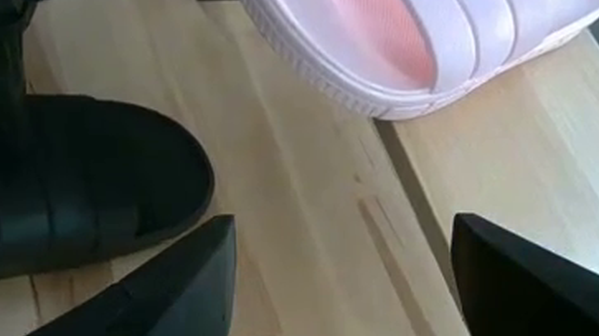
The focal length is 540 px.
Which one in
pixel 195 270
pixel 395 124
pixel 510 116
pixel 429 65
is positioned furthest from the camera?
pixel 510 116

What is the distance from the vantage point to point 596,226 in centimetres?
26.8

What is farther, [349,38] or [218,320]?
[349,38]

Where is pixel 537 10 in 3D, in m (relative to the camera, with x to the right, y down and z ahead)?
(0.111, -0.074, 0.246)

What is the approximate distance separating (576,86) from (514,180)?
3.97 inches

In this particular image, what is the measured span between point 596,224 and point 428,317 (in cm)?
15.0

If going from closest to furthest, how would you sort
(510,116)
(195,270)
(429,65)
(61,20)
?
1. (195,270)
2. (429,65)
3. (510,116)
4. (61,20)

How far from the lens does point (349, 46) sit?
231 millimetres

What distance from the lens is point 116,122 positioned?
12.21 inches

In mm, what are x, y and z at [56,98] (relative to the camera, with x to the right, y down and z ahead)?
(-138, -40, 302)

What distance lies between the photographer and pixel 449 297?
399 mm

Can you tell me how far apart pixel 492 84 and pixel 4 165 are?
0.833 feet

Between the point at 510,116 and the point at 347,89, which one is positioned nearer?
the point at 347,89

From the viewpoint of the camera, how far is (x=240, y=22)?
0.446 metres

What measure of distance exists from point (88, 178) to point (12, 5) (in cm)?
9.9

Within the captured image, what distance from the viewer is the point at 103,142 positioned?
0.967 ft

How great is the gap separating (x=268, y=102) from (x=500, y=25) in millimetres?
216

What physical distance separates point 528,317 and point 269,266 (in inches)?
11.30

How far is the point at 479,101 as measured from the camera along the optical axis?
0.278 meters

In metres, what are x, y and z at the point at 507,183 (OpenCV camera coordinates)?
(0.100, 0.007, 0.258)

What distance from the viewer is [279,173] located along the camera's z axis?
392mm

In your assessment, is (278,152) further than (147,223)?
Yes

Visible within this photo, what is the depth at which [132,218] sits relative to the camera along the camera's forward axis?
0.964 ft
